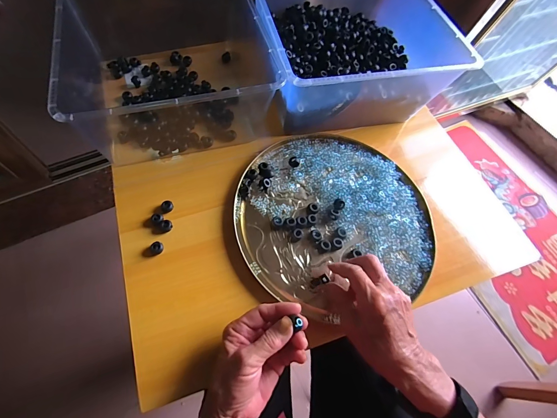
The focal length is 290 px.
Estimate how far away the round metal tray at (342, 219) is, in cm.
44.6
